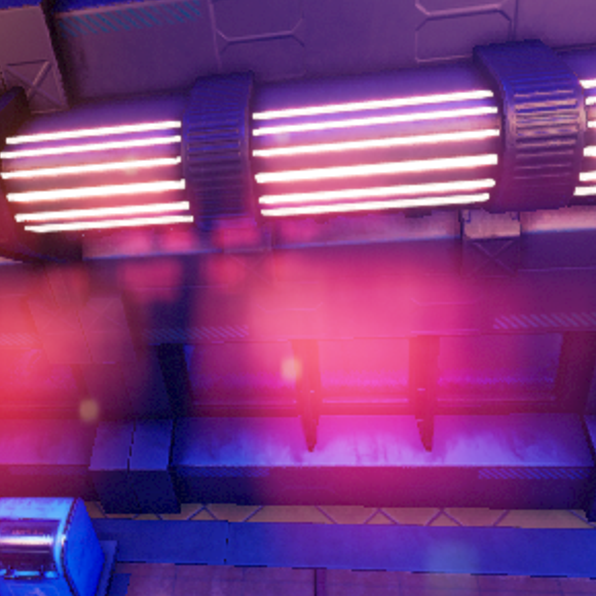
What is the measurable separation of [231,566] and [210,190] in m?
4.42

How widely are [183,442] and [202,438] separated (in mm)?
208

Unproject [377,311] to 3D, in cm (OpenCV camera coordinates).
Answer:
(61, 9, 575)

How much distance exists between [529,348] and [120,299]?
13.2 feet

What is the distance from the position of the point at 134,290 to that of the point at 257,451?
7.95ft

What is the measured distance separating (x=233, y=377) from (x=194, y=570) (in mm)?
1980

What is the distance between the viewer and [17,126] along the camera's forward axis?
4257 mm

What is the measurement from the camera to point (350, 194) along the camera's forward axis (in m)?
4.11

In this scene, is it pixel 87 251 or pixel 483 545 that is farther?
pixel 483 545

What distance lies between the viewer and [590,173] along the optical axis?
159 inches

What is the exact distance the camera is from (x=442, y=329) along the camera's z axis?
5.86m

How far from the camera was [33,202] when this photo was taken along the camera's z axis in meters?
4.14

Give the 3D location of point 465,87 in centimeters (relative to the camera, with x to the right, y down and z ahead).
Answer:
(98, -129, 411)

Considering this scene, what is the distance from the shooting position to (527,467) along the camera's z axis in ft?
22.6

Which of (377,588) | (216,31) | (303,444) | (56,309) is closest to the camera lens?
(216,31)

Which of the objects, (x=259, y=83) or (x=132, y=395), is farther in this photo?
(x=132, y=395)

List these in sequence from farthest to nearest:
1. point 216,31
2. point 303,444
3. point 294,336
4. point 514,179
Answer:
1. point 303,444
2. point 294,336
3. point 216,31
4. point 514,179

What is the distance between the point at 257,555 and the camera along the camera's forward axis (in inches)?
272

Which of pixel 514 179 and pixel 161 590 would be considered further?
pixel 161 590

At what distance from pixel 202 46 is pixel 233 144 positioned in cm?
99

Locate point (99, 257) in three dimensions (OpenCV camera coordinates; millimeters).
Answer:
(-1720, -352, 5408)

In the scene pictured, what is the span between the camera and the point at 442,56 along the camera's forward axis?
445 cm

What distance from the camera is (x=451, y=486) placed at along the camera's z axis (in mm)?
7103
